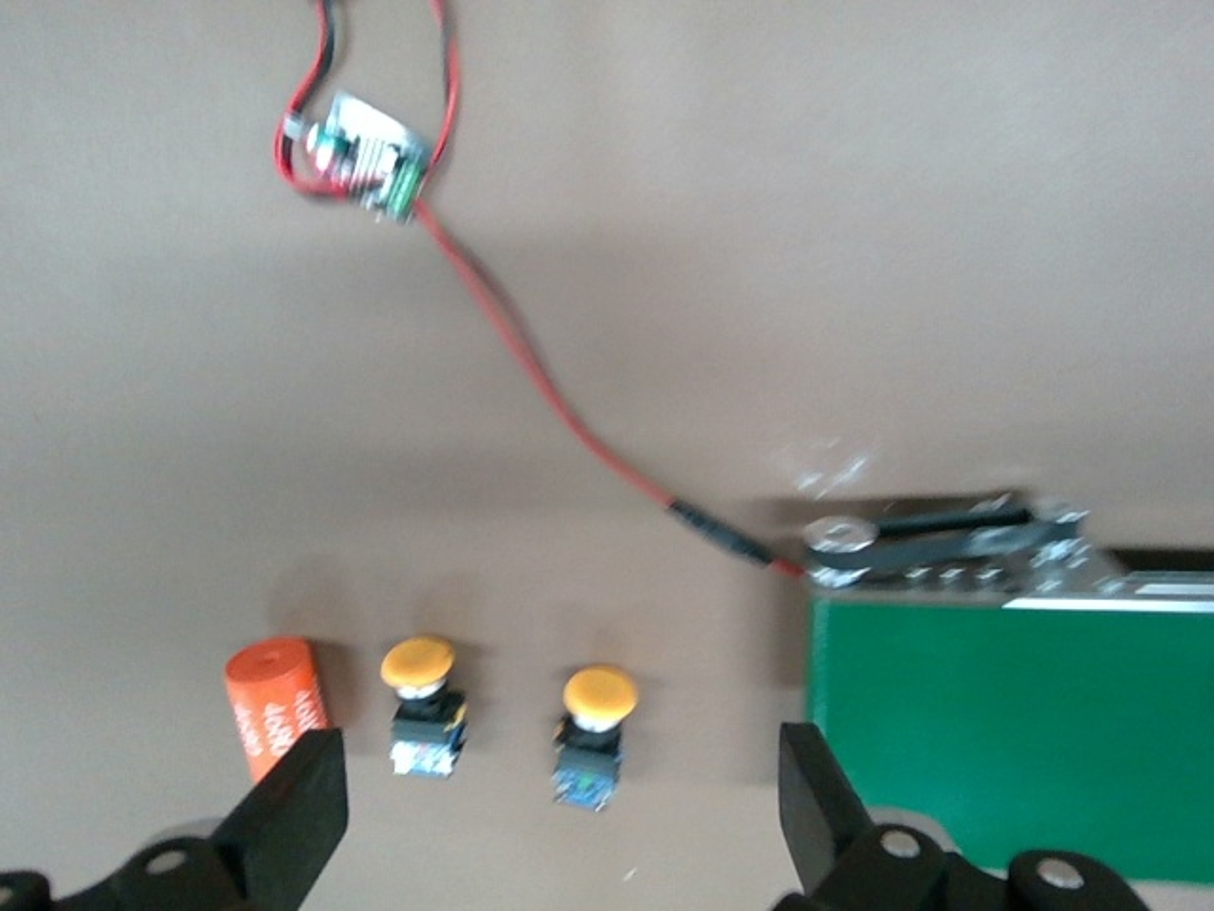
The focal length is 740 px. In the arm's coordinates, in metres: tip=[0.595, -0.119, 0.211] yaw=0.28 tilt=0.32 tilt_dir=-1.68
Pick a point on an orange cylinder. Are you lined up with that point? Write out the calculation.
Orange cylinder: pixel (275, 706)
Going straight down, the gripper lands at: (647, 423)
Error right in the image ≈ -0.205 m
Error up in the image ≈ -0.159 m
Image right, in the arm's axes = (cos(yaw), sin(yaw)) = (cos(0.28), sin(0.28)) = (0.961, 0.276)
Image up, in the arm's axes = (-sin(yaw), cos(yaw)) = (-0.276, 0.961)
Move = error right · image right + error up · image up = -0.205 · (0.961, 0.276) + (-0.159) · (-0.276, 0.961) = (-0.153, -0.209) m
Target = tip + move = (0.595, -0.119) + (-0.153, -0.209) = (0.442, -0.328) m
Length of the move = √((-0.153)² + (-0.209)²) = 0.259 m
Lined up (within 0.02 m)? 0.259 ≥ 0.02, so no
